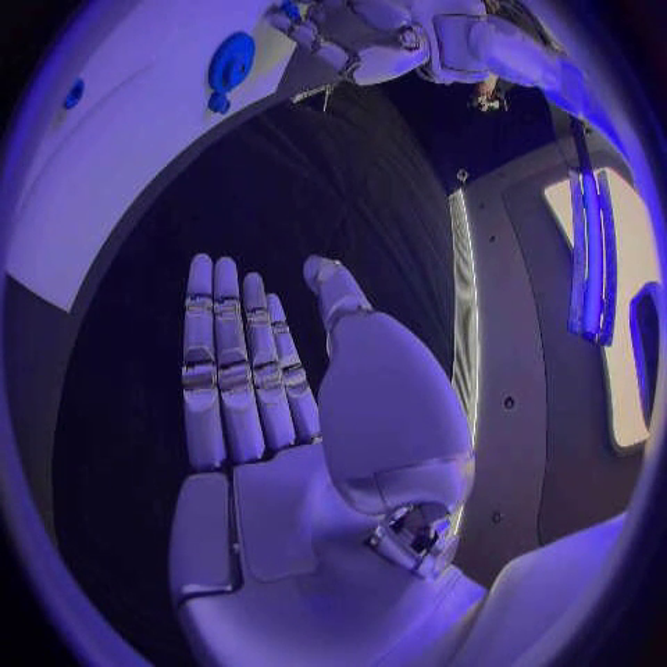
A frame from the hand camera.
Prompt: Measured from the camera, is the spot at column 457, row 186 farther than the spot at column 482, row 203? Answer yes or no.
Response: Yes.

Prompt: Find which of the spot at column 480, row 313 and the spot at column 391, row 303 lies farther from the camera.
Response: The spot at column 480, row 313.

Prompt: Give me the depth of the spot at column 491, row 239.
Response: 1.61 m.

Prompt: Find the depth of the spot at column 480, row 264.
Response: 1.72 m.

Prompt: Is the spot at column 471, row 182 less than 0.9 m away from where the picture was taken? Answer yes or no.
Response: No.

